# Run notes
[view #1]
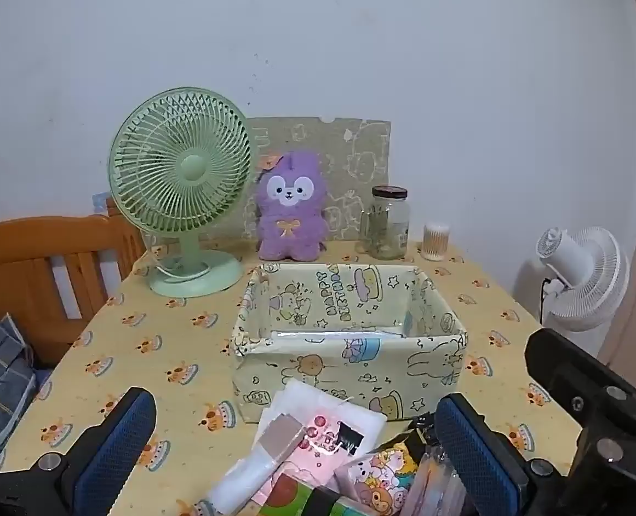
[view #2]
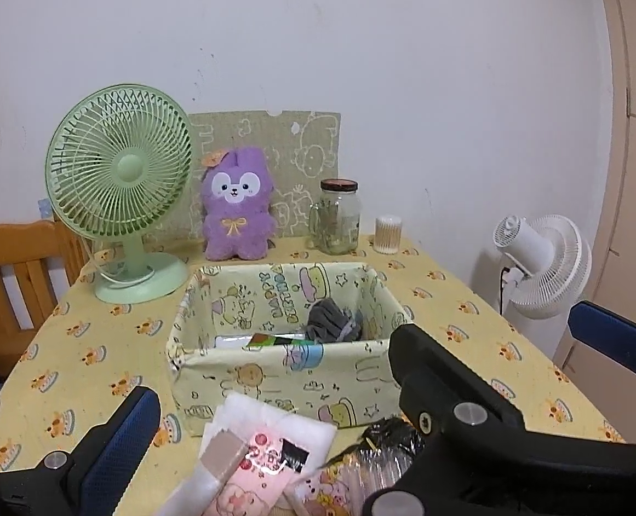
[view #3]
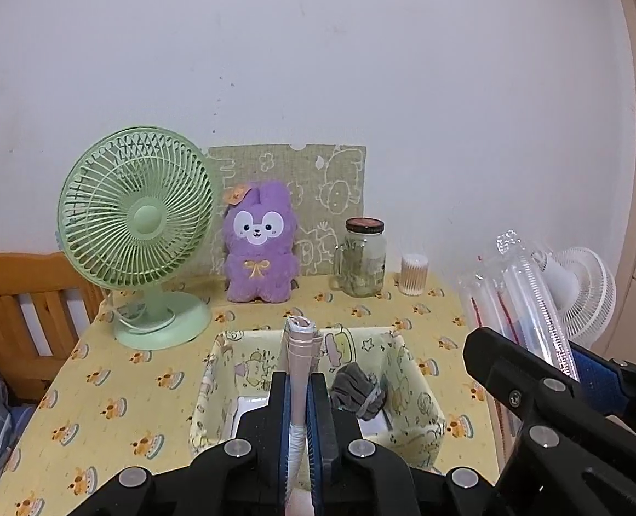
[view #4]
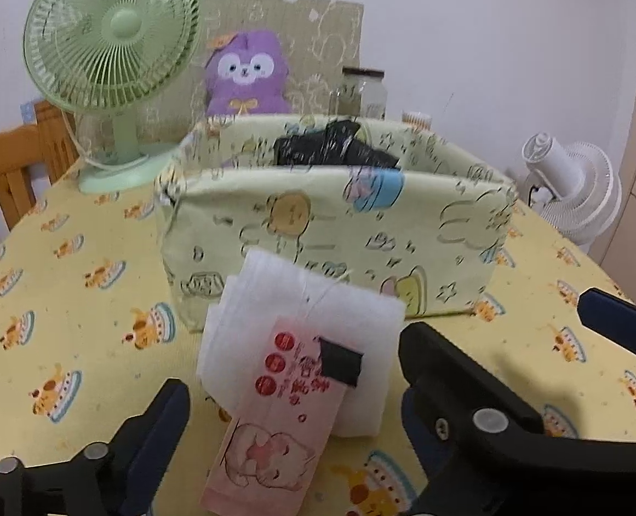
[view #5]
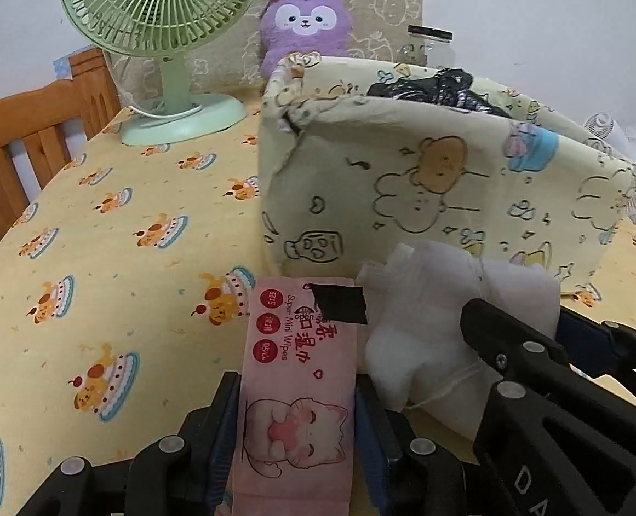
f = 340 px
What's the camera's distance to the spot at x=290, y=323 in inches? 4.6 inches
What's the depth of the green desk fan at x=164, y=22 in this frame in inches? 9.4 inches
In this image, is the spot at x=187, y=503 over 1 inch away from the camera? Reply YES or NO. YES
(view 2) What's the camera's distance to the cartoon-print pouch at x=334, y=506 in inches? 6.9 inches
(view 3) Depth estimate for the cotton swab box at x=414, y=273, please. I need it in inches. 25.3 inches
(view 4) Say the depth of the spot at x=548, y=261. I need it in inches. 11.8 inches
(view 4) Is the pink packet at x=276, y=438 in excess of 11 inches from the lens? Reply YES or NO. NO
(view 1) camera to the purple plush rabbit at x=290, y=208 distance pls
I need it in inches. 24.8 inches
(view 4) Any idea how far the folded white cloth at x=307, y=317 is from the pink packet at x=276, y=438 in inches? 2.1 inches
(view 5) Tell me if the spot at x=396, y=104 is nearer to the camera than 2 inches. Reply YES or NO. NO
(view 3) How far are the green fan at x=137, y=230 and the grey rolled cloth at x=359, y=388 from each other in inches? 12.1 inches
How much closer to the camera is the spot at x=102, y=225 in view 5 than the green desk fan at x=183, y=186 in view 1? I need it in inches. 7.6 inches
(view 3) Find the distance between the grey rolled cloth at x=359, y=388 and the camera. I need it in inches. 12.9 inches
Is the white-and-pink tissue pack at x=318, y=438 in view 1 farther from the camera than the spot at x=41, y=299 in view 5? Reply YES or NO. YES
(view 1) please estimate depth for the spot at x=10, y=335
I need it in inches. 24.9 inches
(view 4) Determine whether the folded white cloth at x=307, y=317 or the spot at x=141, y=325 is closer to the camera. the folded white cloth at x=307, y=317
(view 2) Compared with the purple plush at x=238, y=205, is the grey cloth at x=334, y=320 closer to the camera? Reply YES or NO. YES
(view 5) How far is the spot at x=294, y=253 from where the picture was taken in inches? 5.5 inches
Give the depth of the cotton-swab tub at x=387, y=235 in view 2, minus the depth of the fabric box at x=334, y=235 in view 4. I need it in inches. 20.2 inches
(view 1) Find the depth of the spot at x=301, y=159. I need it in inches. 26.3 inches
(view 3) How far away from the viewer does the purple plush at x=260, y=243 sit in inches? 23.1 inches
